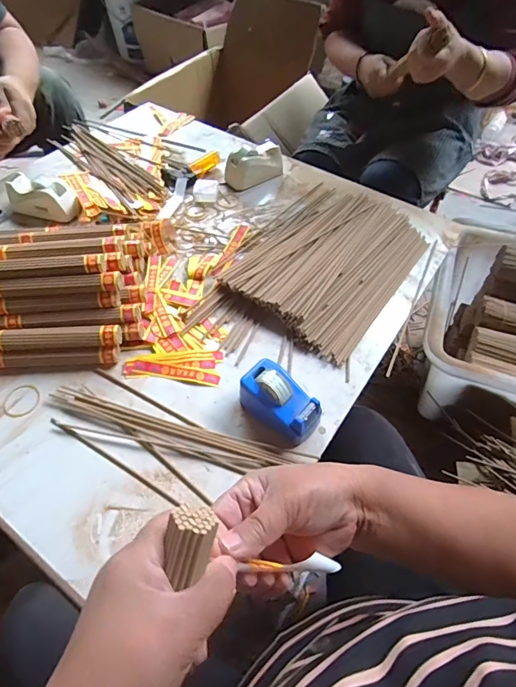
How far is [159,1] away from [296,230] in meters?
1.868

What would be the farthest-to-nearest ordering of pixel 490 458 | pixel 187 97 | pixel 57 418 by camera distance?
pixel 187 97, pixel 490 458, pixel 57 418

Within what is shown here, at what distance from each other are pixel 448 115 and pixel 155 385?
0.879 metres

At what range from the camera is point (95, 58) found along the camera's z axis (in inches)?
80.64

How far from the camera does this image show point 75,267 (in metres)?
0.539

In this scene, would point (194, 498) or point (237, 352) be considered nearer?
point (194, 498)

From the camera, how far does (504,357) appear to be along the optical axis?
0.798 metres

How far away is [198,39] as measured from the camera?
5.467 ft

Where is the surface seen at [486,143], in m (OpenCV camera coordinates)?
(0.908, -0.796, 1.589)

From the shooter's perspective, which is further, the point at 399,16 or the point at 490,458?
the point at 399,16

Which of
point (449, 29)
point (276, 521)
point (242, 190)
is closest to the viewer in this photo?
point (276, 521)

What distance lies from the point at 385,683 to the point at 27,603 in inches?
14.52

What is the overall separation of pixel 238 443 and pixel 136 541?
0.281 meters

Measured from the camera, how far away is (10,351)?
1.783ft

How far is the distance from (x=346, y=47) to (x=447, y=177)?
0.359 m

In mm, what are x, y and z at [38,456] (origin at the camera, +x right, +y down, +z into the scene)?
(-257, 133, 491)

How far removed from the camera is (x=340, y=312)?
598mm

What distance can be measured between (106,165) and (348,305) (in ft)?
1.884

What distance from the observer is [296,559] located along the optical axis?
0.291 meters

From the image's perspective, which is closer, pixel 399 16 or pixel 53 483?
pixel 53 483

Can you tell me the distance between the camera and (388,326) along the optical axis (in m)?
0.602

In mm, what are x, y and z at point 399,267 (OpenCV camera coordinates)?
(231, -125, 661)

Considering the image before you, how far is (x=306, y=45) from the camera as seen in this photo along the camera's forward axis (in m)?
1.105
